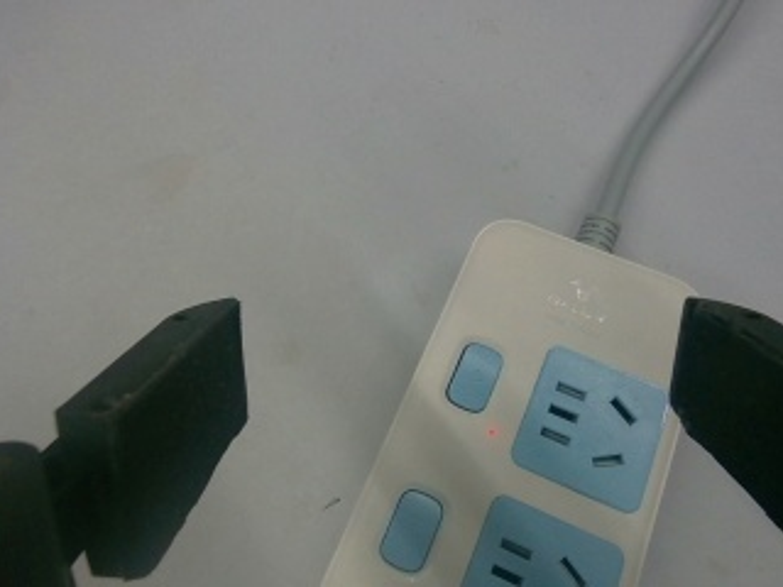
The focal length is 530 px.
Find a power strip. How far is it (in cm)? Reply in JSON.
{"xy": [512, 495], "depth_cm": 13.2}
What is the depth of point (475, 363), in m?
0.143
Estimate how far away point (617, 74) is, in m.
0.206
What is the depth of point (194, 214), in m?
0.194
